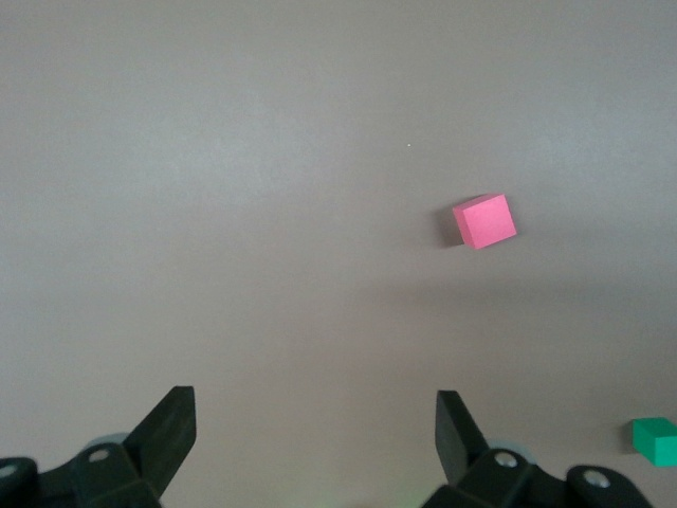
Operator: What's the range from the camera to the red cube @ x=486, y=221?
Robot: 55.8 cm
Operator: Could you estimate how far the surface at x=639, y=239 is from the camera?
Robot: 61.5 cm
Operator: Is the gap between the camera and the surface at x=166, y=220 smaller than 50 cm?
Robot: no
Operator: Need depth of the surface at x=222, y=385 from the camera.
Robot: 67.8 cm
